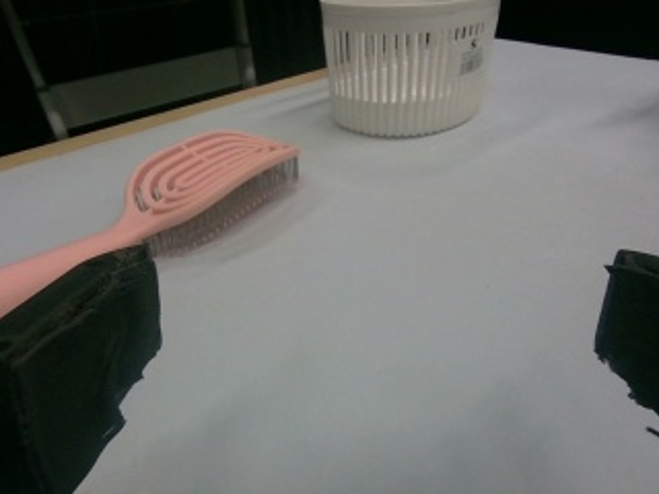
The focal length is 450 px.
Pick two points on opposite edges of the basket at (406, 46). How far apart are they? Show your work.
Physical size ≈ 13.1 cm
Edge pixels: (328, 68), (484, 68)
Size in the image = 484 - 328 = 156 px
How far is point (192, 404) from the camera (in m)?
0.175
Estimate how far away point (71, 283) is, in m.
0.069
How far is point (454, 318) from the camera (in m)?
0.207
